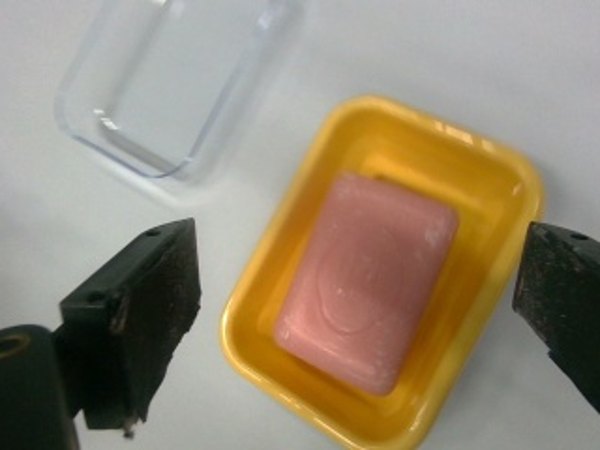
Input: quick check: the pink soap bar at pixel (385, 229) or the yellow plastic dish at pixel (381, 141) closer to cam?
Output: the pink soap bar
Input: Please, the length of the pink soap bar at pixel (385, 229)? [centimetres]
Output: approx. 7.5 cm
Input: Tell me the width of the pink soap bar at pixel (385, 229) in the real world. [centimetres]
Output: approx. 4.9 cm
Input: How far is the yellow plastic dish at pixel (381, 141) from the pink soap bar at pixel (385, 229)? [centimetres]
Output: approx. 5.0 cm
